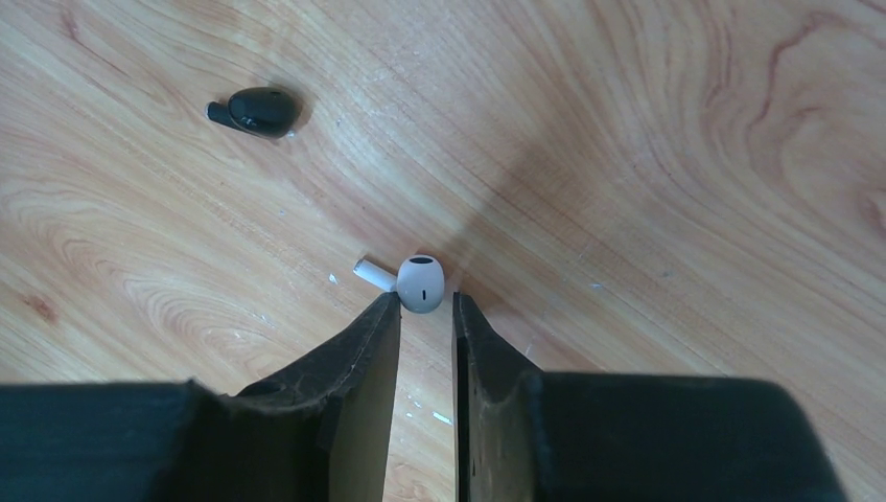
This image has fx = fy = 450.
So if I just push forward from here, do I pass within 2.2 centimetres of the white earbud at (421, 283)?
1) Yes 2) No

1)

